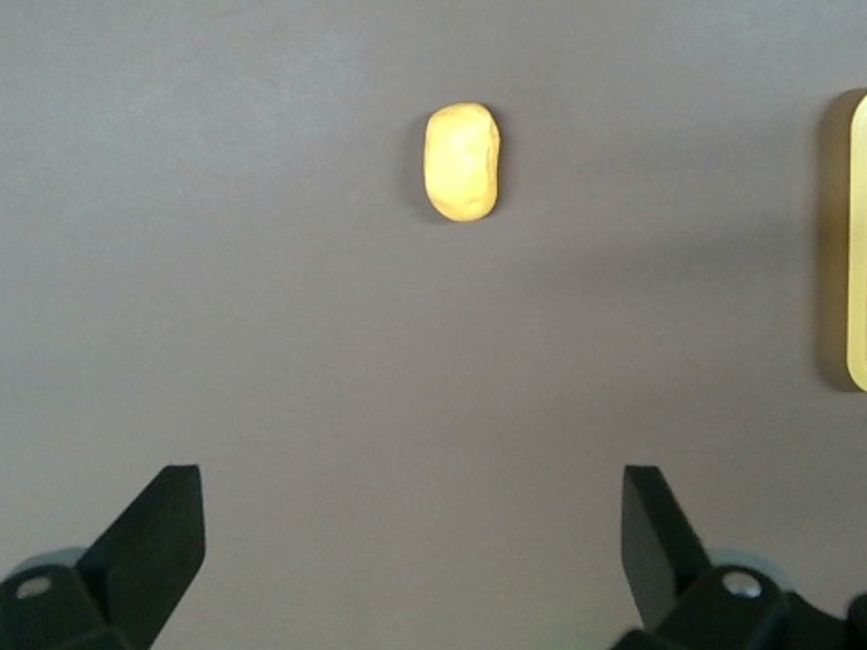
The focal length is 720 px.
What three-part shift, in the hand's frame, reaches the oblong yellow-tan potato seen at (462, 142) in m? It needs 0.013 meters to the right, 0.105 meters up and 0.393 meters forward.
